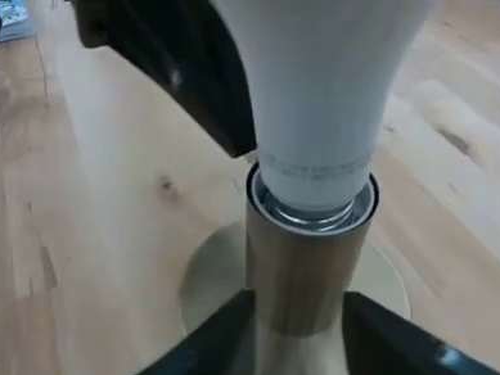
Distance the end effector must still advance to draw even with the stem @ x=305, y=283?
Still 2.5cm.

